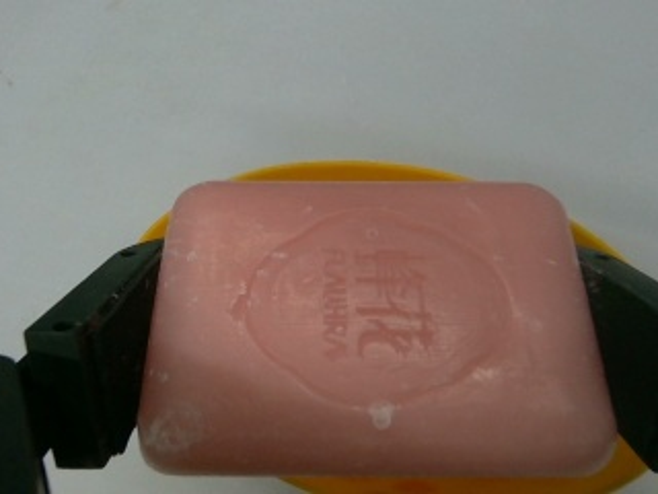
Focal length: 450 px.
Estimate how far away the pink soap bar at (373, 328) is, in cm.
7.6
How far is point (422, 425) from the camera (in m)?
0.067
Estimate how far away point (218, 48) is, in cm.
22.0
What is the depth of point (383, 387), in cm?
6.9
